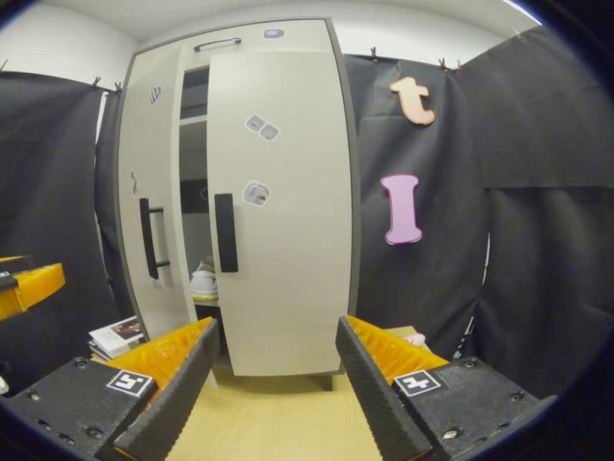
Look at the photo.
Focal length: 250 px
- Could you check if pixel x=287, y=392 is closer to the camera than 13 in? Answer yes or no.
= No.
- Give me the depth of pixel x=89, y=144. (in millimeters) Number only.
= 814
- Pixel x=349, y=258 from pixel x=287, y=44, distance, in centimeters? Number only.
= 53.2
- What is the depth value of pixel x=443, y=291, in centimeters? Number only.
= 98.0
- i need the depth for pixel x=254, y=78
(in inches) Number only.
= 14.3
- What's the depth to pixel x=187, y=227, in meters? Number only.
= 0.741
